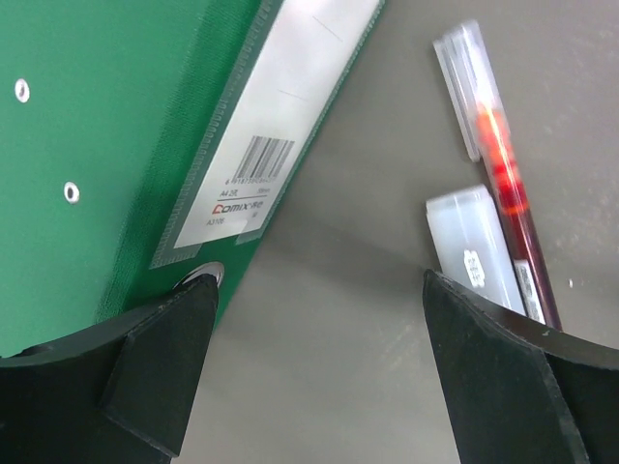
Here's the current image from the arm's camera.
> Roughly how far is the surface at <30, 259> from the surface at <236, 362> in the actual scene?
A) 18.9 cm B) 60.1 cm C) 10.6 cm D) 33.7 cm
C)
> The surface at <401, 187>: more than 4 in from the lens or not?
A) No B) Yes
B)
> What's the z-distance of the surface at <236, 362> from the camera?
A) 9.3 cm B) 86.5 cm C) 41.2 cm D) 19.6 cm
D)
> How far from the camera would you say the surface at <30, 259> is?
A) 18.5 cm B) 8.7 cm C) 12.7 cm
C)
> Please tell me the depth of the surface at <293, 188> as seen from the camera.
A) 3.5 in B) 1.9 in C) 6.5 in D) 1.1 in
C)
